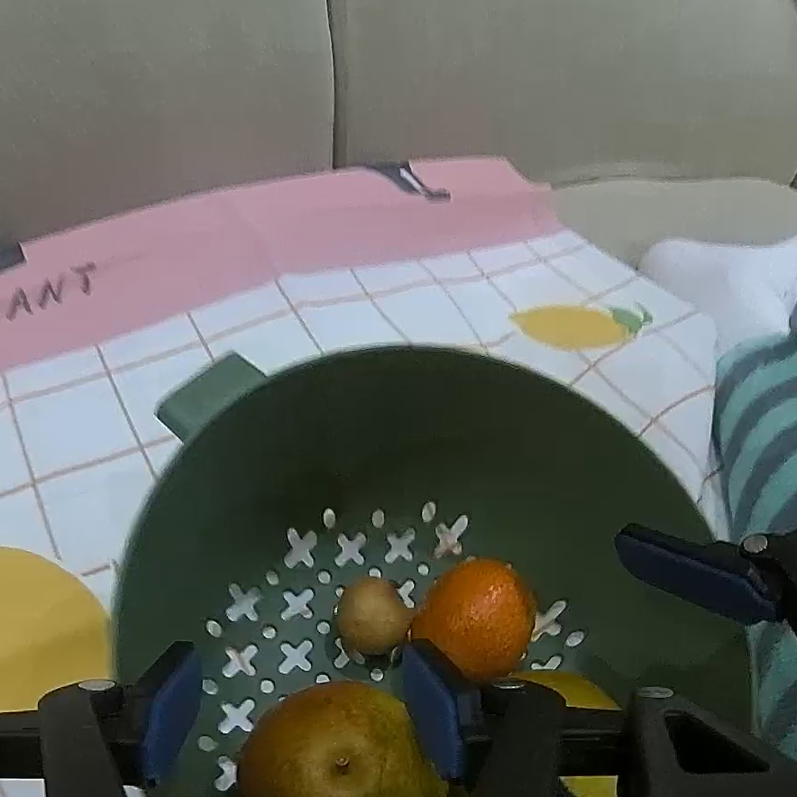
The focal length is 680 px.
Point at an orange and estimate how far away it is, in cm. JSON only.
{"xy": [480, 608], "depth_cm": 21.2}
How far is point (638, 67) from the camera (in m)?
0.469
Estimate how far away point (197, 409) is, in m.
0.188
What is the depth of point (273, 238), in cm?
35.8
